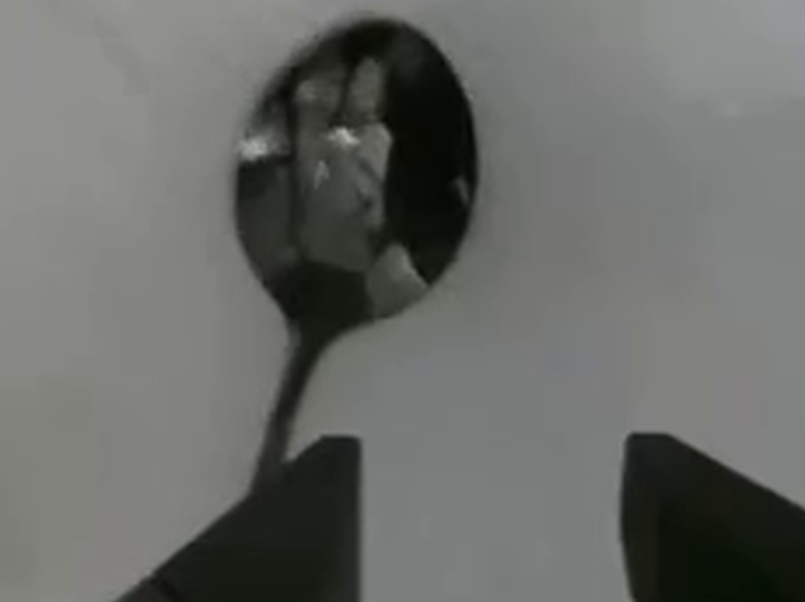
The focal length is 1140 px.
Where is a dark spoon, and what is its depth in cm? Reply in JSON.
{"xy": [355, 152], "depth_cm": 17.6}
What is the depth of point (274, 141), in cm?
17.9
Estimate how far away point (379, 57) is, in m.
0.178
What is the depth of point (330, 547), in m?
0.080
